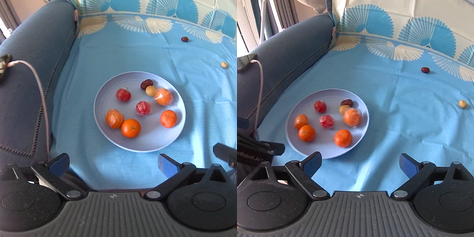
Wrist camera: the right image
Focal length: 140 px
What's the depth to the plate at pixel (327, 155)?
I'd estimate 0.267 meters.
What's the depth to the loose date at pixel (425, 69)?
I'd estimate 0.415 meters.
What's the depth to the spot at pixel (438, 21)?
I'd estimate 0.391 meters.
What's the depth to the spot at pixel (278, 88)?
I'd estimate 0.386 meters.
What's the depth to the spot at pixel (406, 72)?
I'd estimate 0.429 meters.
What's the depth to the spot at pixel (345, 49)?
I'd estimate 0.553 meters.
